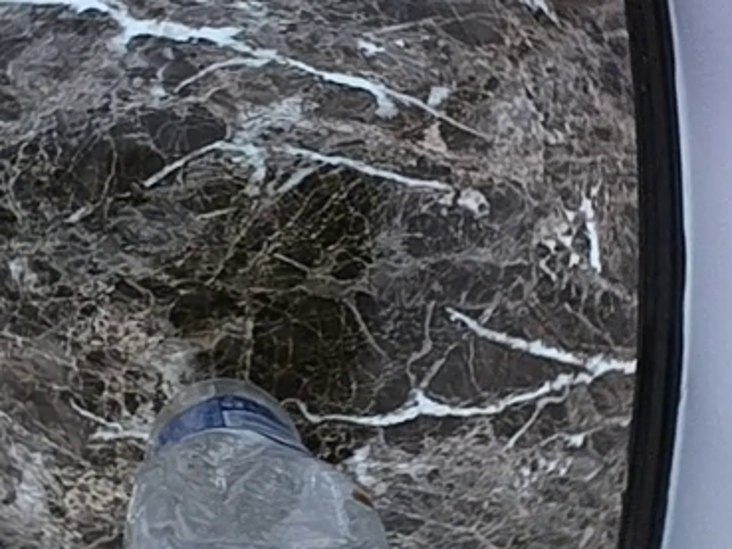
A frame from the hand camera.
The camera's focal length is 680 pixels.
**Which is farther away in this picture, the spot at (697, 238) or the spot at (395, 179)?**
the spot at (697, 238)

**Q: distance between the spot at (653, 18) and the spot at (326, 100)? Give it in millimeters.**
247 mm

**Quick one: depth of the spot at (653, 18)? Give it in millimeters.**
410 mm

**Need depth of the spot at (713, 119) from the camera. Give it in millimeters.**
406 mm

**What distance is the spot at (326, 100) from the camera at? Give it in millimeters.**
323 mm

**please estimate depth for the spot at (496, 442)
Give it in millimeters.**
332 mm

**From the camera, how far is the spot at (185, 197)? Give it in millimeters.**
302 mm

